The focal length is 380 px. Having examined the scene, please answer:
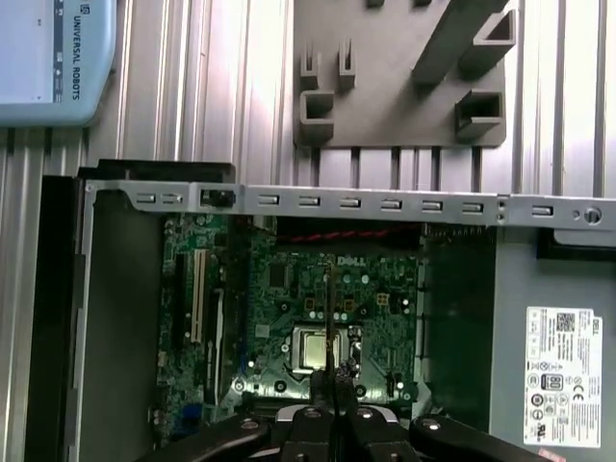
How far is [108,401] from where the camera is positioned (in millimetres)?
253

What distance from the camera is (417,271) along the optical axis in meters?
0.360

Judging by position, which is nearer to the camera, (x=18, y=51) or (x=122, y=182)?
(x=122, y=182)

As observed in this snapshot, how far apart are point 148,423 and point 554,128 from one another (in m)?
0.481

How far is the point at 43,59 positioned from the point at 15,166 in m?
0.113

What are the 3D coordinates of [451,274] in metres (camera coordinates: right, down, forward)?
(0.111, 0.029, 0.291)

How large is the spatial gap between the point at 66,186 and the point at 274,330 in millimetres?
218

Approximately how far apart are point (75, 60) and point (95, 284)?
250 millimetres

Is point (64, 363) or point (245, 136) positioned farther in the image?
point (245, 136)

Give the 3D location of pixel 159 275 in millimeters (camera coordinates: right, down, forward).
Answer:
(-141, 38, 364)

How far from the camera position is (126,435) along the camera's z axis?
0.975 feet

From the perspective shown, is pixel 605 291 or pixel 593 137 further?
pixel 593 137

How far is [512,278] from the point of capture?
216 millimetres

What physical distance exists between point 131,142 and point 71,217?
7.85 inches

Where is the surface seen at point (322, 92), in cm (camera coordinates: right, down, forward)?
(1.4, -12.7, 33.6)

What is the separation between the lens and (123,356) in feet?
0.919

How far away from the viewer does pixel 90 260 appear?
220mm

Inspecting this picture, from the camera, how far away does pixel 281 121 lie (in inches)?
15.02

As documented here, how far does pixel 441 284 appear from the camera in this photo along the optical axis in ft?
1.040

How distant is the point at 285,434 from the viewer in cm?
11.0

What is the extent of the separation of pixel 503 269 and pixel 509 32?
241 millimetres
